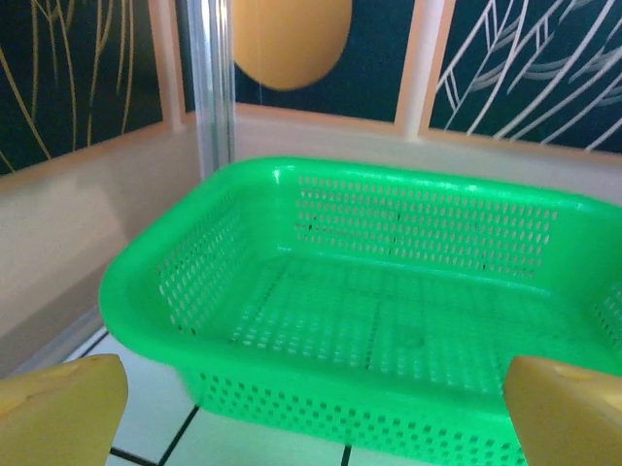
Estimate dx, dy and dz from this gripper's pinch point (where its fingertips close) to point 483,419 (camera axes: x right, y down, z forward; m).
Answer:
(0.066, 0.037, 0.053)

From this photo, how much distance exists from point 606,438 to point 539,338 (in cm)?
29.4

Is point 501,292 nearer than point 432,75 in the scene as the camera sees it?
Yes

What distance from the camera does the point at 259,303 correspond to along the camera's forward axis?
333mm

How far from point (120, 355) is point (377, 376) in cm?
20.8

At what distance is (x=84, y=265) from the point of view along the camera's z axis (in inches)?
14.38

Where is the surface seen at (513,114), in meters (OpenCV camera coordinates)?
(0.233, -0.138, 0.434)

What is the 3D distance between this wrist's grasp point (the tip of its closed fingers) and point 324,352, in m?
0.20

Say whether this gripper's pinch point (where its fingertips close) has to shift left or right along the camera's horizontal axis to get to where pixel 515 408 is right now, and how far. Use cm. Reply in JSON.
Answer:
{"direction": "right", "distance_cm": 4.8}

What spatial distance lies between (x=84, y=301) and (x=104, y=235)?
0.07 metres

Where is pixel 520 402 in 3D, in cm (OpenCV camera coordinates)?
(4.9, 3.9, 8.8)

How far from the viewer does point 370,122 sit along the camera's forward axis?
0.49 metres

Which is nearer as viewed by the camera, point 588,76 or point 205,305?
point 205,305

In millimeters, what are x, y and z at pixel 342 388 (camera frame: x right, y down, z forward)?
(14, 63, 157)

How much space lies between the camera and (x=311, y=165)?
0.37 metres

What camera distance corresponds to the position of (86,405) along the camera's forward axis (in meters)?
0.08

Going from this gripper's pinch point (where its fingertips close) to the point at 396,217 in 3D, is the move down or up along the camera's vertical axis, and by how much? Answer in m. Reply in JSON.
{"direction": "up", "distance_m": 0.051}

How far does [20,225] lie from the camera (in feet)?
0.99

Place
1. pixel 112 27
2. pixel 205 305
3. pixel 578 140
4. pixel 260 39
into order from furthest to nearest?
1. pixel 260 39
2. pixel 578 140
3. pixel 112 27
4. pixel 205 305

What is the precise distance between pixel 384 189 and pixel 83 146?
28.0 centimetres

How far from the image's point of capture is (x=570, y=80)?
1.326 feet

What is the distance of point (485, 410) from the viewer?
0.15 meters

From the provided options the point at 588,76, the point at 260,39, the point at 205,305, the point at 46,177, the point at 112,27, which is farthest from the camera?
the point at 260,39

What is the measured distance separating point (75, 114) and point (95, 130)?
0.03m

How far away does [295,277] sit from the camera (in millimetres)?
368

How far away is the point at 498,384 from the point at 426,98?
1.067 ft
